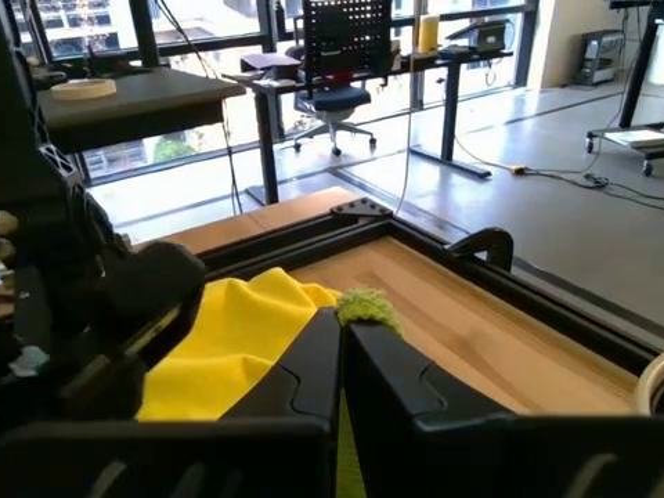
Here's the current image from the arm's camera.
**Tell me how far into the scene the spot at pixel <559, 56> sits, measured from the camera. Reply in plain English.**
From the viewpoint of this photo, the spot at pixel <559, 56> is 515.3 centimeters away.

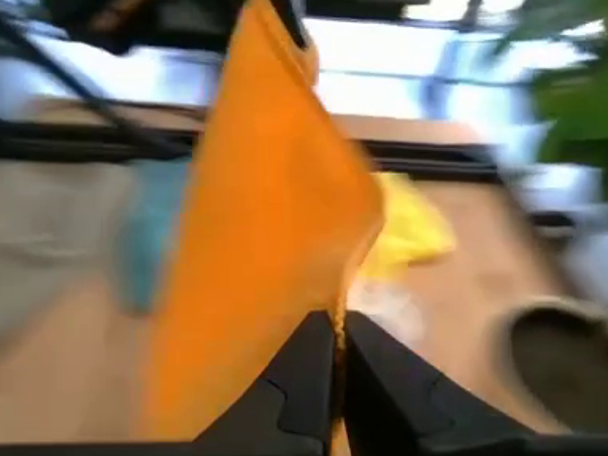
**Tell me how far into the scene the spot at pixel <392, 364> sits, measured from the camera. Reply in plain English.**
From the viewpoint of this photo, the spot at pixel <392, 364> is 7.9 centimeters away.

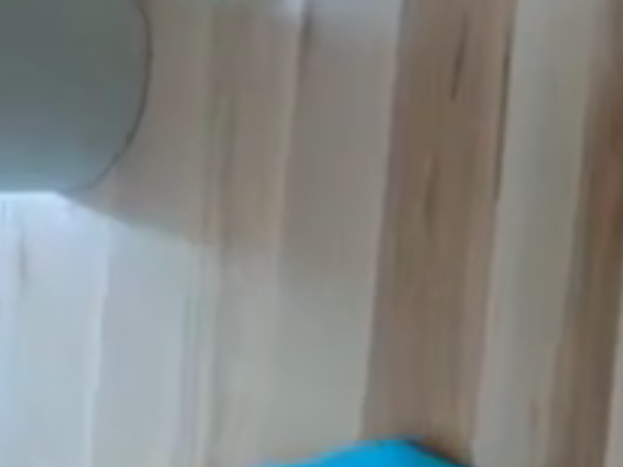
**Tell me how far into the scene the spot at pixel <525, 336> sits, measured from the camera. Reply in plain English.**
From the viewpoint of this photo, the spot at pixel <525, 336> is 27.8 centimeters away.

